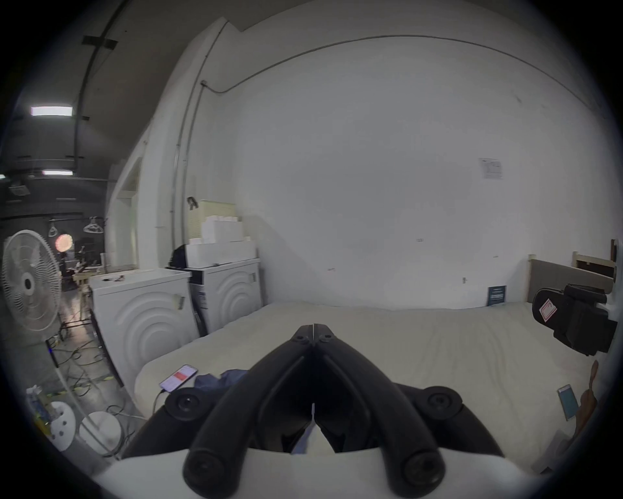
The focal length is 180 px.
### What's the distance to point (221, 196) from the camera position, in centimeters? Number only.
181.5

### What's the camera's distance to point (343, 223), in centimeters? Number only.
132.8

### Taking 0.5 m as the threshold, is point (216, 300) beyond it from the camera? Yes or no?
Yes

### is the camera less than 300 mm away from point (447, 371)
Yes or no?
No

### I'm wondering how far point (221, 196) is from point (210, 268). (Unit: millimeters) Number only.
1107

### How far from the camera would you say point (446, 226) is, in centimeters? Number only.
102.9

